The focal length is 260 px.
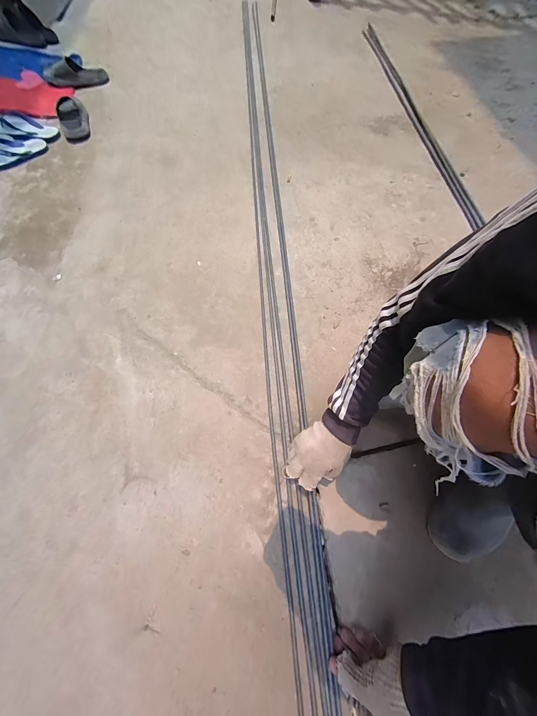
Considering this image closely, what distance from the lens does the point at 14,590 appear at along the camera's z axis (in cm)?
46.4

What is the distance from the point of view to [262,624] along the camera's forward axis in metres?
0.432

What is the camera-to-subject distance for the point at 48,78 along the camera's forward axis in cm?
119.8

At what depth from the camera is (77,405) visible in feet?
1.990

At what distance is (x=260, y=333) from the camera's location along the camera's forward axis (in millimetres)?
655

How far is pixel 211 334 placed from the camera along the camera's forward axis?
66.7 centimetres

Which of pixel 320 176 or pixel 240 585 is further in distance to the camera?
pixel 320 176

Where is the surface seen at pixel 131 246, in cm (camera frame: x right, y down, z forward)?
(-42.0, -34.0, 79.7)

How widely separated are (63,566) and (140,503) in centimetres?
15.9

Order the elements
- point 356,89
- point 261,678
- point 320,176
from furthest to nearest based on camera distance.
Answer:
point 356,89 > point 320,176 > point 261,678

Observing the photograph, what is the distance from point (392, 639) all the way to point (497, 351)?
0.530 m

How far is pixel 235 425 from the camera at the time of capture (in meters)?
0.572

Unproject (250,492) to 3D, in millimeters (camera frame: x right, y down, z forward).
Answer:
(-35, 269, 519)

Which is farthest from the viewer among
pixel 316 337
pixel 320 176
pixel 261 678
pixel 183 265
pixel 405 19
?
pixel 405 19

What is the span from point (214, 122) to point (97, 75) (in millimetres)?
711

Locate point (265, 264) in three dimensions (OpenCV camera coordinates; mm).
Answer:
(-8, -273, 756)

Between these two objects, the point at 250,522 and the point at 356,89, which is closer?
the point at 250,522

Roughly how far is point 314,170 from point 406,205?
0.338 m

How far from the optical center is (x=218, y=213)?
2.777ft

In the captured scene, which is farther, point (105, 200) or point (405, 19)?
point (405, 19)

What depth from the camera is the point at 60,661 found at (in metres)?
0.414

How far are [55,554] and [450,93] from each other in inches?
75.75

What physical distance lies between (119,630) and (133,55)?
2229 millimetres
